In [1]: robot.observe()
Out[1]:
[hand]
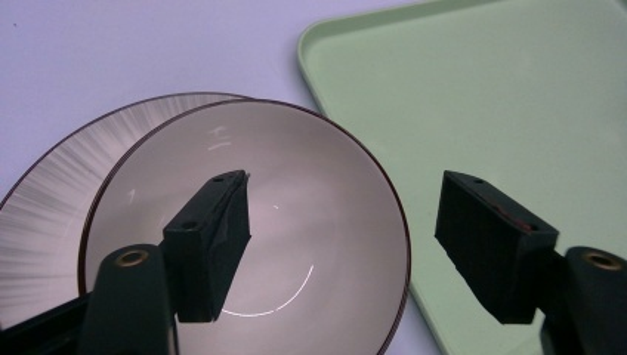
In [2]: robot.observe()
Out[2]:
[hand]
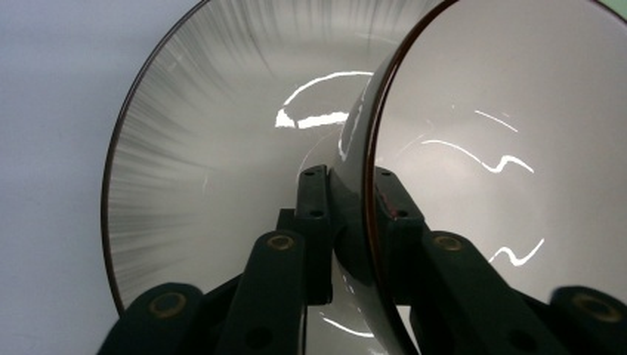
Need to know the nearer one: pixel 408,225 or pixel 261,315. pixel 261,315
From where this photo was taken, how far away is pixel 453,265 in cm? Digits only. 6.7
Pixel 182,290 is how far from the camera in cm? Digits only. 6.2
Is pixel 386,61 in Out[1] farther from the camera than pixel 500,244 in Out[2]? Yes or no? Yes
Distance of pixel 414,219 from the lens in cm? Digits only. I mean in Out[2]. 7.6
